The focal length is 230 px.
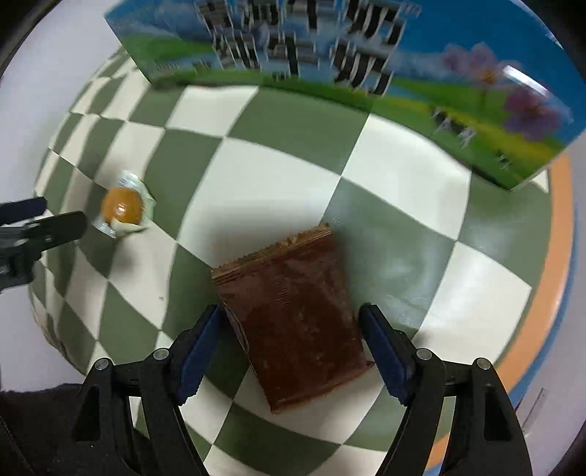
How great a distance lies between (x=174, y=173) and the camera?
0.150 metres

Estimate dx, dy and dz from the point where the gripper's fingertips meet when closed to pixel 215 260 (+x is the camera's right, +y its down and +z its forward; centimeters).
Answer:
(-4.8, -2.9, 0.5)

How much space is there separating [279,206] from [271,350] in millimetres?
80

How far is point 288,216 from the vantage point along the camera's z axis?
0.126 m

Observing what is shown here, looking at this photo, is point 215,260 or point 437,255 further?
point 215,260

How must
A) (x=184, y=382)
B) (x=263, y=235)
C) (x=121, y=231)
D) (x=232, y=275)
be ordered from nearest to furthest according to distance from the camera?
(x=184, y=382)
(x=232, y=275)
(x=263, y=235)
(x=121, y=231)

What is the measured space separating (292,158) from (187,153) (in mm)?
84

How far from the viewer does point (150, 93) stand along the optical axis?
17.4 cm

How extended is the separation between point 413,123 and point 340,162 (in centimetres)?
5.6

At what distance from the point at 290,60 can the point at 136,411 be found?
1.083 ft

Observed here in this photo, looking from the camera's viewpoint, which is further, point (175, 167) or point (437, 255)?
point (175, 167)

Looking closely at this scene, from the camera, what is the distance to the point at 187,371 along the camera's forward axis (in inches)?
2.73

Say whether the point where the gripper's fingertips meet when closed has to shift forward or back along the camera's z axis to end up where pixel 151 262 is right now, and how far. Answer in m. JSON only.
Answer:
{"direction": "forward", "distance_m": 0.024}

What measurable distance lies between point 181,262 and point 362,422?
165mm

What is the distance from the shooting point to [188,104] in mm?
157

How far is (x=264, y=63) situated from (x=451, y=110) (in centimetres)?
11.7

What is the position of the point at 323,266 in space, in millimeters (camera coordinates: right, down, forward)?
(16, 9, 111)

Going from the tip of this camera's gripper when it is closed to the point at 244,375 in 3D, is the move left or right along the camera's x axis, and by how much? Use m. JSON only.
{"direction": "left", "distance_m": 0.031}

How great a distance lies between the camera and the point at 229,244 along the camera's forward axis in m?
0.132

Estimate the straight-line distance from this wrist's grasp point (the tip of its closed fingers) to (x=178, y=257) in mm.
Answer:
86

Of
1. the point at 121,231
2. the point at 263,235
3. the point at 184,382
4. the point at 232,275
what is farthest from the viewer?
the point at 121,231

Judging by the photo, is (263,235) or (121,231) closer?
(263,235)

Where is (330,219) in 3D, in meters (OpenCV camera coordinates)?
(0.021, -0.016, 0.122)

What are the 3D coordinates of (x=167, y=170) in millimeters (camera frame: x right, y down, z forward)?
(-98, -62, 152)

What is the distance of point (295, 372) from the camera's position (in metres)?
0.110

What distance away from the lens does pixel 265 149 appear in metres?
0.134

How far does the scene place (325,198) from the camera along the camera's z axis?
124 mm
